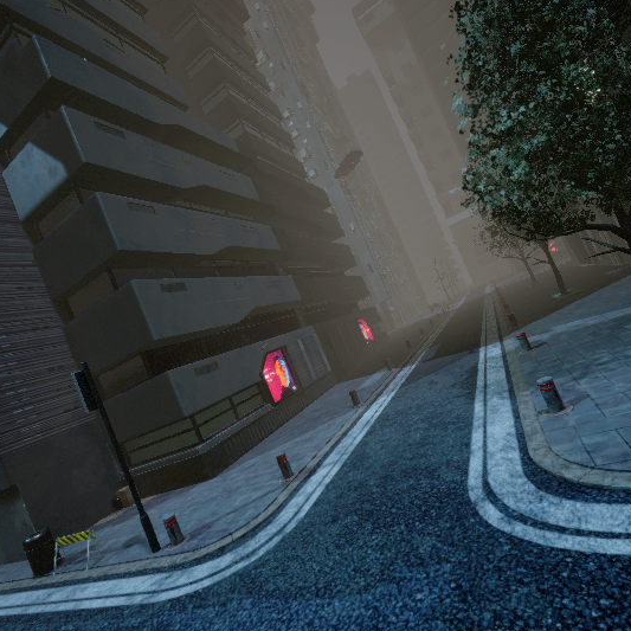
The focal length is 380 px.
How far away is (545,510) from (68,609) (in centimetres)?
786

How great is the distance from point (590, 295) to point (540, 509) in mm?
14448

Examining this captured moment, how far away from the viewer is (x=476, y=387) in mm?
9448

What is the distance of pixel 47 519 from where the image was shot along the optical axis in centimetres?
1082

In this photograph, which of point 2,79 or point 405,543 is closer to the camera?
point 405,543

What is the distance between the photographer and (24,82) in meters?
12.7

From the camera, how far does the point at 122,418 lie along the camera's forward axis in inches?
495

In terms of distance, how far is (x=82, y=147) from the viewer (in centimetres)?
1205

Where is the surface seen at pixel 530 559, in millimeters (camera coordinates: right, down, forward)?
(1992, 2255, 3450)

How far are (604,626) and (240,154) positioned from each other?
23.1m

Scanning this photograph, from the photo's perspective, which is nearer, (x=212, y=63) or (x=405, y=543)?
(x=405, y=543)

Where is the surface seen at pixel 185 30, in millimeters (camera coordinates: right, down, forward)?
(-9907, -21712, 29340)

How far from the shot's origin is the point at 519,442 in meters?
5.82

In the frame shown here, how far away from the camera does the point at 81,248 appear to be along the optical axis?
12.5 metres

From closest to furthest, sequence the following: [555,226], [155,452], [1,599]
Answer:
[555,226], [1,599], [155,452]

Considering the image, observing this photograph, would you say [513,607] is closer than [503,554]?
Yes

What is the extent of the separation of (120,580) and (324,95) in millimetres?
75804

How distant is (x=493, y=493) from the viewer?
472 cm

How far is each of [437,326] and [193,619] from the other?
91.7ft

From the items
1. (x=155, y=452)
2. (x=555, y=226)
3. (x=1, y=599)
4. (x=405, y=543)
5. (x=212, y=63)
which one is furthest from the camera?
(x=212, y=63)

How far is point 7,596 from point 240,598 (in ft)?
25.9

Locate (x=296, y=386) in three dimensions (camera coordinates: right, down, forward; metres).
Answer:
(-0.84, 3.20, 16.95)

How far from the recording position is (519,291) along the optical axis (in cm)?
2958
